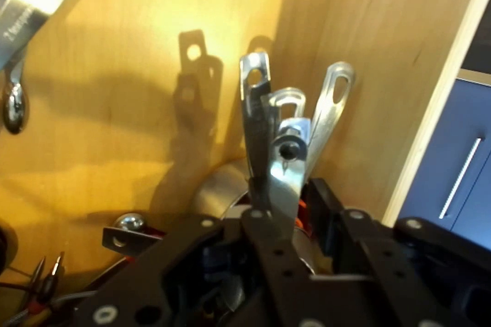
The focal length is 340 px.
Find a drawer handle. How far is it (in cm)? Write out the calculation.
Position in the image: (479, 139)
Endpoints: (440, 218), (479, 138)
Size in the image = √((479 - 440)² + (218 - 138)²) = 89 px
Physical size ≈ 31.9 cm
Depth = focal length × physical size / size in the image = 340 × 31.9 / 89 = 121.9 cm
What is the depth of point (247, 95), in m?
0.156
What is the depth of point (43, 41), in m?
0.153
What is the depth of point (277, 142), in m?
0.144
